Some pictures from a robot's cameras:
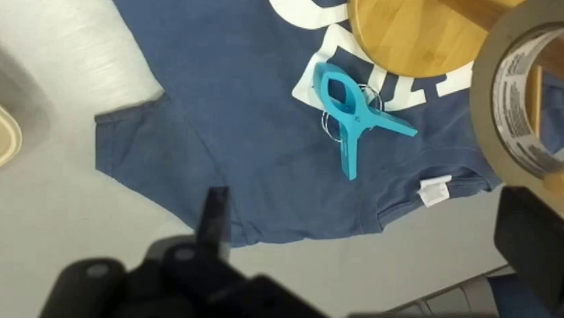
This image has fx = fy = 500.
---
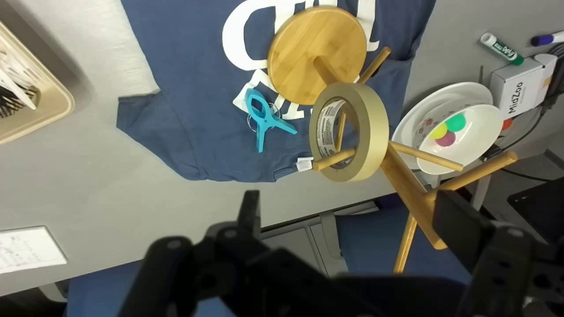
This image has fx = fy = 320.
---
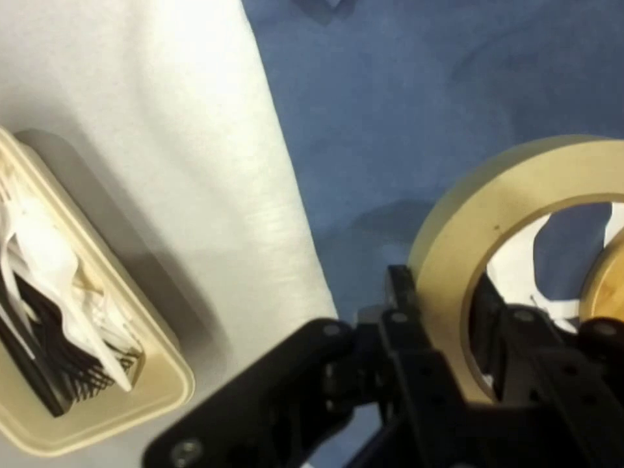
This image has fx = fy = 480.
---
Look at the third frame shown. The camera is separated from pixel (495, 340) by 5.1 inches.
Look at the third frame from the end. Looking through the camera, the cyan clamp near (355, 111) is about 17.7 inches away.
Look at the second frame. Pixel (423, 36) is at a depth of 21.5 inches.
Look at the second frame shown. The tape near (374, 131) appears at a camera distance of 12.3 inches.
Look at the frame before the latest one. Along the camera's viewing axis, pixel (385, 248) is 37.2 inches out.
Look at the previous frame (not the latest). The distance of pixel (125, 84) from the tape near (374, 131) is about 14.6 inches.
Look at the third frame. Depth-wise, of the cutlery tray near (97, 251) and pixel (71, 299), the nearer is the cutlery tray near (97, 251).
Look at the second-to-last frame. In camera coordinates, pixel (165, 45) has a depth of 17.6 inches.
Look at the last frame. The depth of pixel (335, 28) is 10.7 inches.
